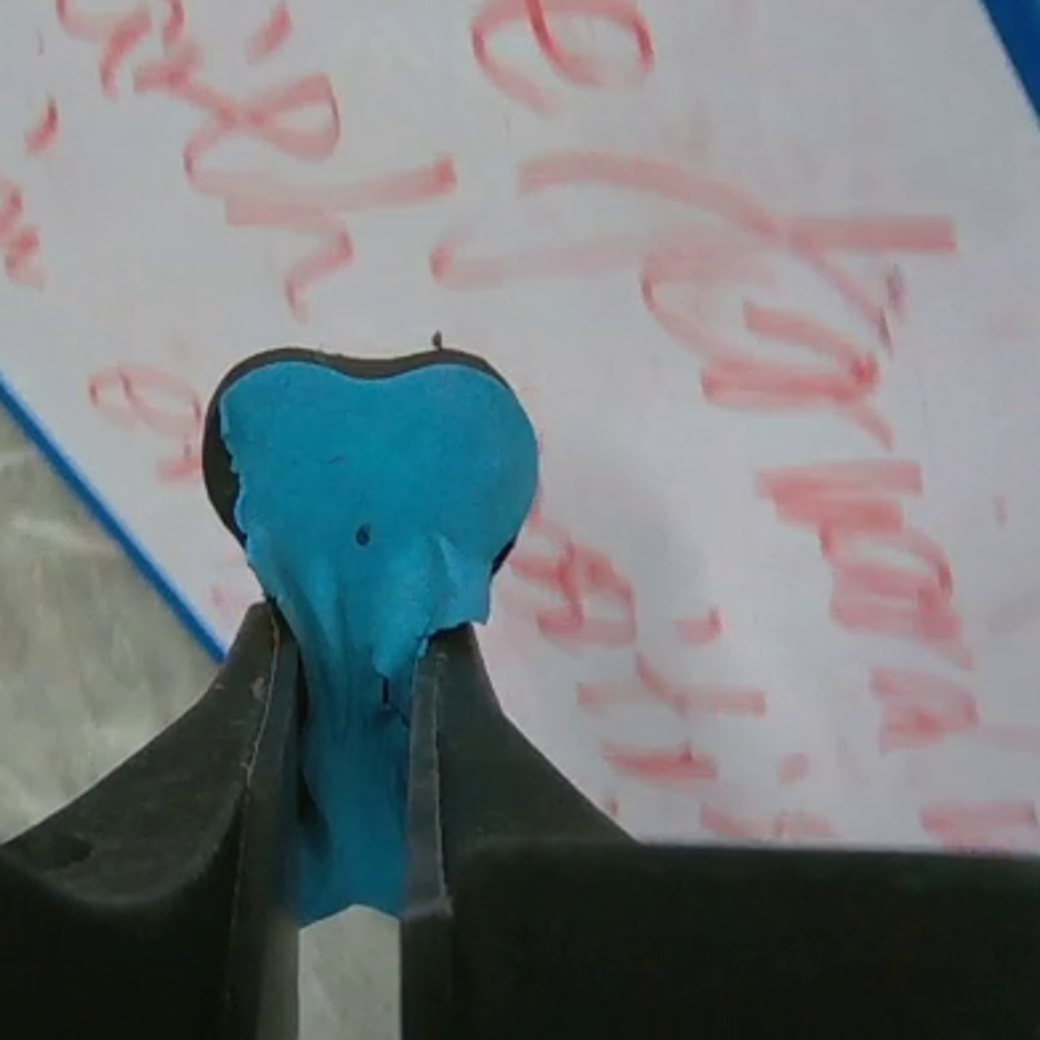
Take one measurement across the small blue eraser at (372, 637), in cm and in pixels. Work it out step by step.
Physical span ~ 5.9 cm
Opposite edges: (372, 360), (372, 905)
Span in the image = 905 - 360 = 545 px
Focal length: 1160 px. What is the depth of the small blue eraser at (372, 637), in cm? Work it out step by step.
Depth = focal length * physical span / span in the image = 1160 * 5.9 / 545 = 12.6 cm
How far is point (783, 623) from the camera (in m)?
0.208
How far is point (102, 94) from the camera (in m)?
0.203
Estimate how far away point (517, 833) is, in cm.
8.0
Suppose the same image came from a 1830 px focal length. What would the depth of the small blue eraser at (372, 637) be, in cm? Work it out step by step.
Depth = focal length * physical span / span in the image = 1830 * 5.9 / 545 = 19.8 cm
